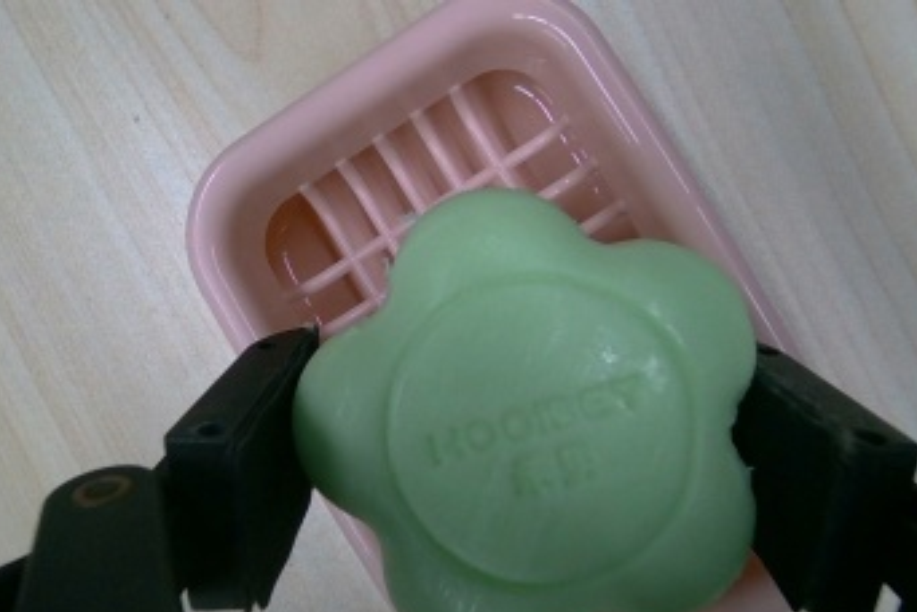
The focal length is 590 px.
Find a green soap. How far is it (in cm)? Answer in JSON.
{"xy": [516, 412], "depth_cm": 6.7}
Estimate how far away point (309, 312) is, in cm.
11.7
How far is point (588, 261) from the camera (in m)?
0.070
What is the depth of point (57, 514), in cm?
6.1
